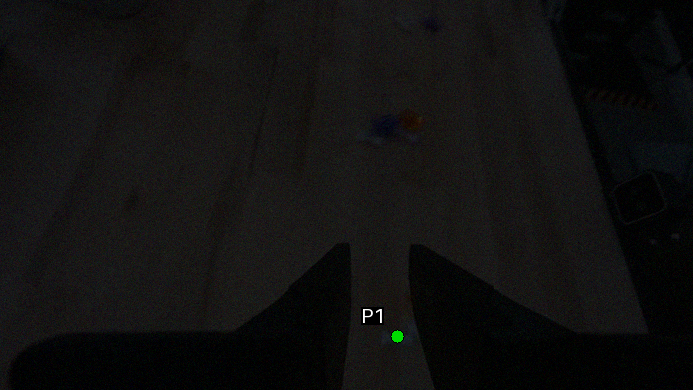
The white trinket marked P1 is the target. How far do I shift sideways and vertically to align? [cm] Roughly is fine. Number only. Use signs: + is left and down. [-2, +13]
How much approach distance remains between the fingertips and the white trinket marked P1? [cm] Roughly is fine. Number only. 11
